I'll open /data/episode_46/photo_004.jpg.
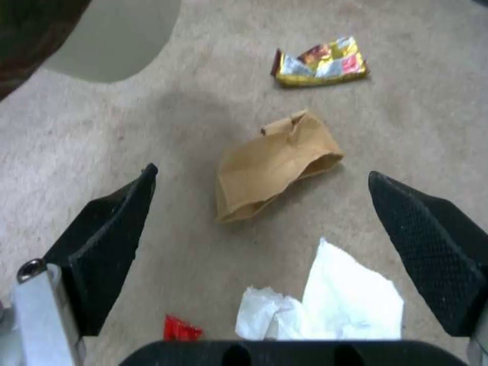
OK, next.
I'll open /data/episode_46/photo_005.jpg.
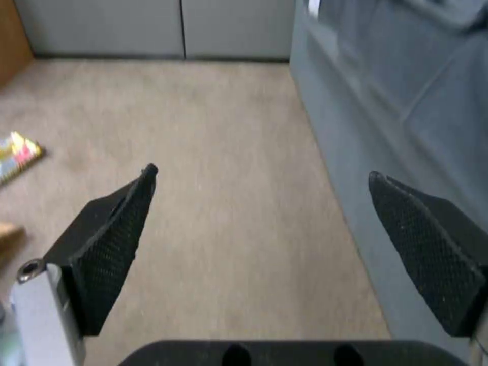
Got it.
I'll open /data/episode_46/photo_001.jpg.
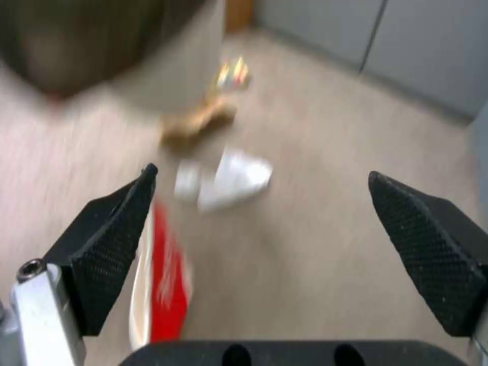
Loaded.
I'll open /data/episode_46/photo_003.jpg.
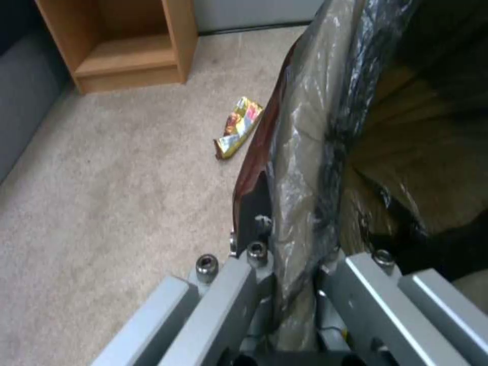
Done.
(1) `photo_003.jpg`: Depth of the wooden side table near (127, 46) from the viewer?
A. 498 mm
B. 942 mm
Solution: B. 942 mm
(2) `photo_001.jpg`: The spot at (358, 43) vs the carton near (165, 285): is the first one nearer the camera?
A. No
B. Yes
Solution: A. No
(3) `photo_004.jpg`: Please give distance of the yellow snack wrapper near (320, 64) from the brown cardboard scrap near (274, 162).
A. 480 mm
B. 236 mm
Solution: B. 236 mm
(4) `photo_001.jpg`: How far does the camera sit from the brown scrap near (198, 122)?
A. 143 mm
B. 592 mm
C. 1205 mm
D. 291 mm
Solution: B. 592 mm
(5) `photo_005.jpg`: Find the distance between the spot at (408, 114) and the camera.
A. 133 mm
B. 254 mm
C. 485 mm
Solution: B. 254 mm
